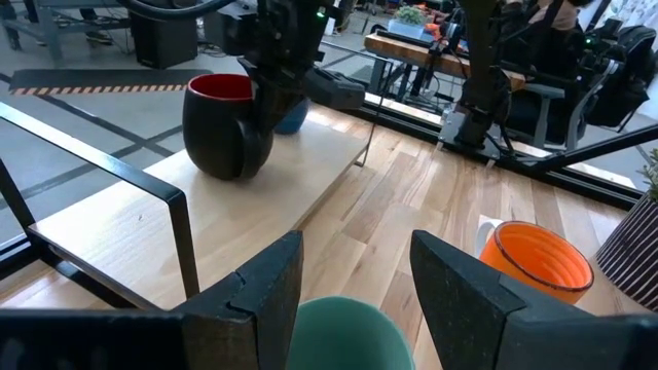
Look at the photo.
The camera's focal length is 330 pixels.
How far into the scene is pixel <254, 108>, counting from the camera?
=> 34.8 cm.
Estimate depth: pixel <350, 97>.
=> 28.5 cm.
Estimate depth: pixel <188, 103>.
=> 35.1 cm.
